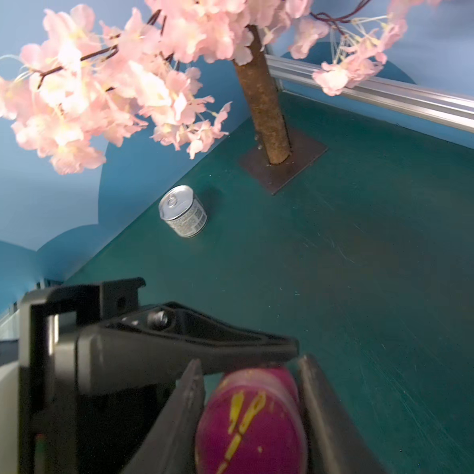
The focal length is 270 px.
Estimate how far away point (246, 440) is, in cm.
5.9
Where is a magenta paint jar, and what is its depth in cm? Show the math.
Pixel: (250, 426)
Edge pixels: (199, 422), (302, 422)
Apparent size = 302 - 199 = 103 px
Physical size ≈ 2.5 cm
Depth = focal length × physical size / apparent size = 270 × 2.5 / 103 = 6.6 cm
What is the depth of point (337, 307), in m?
0.366
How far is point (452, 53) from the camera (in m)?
0.389
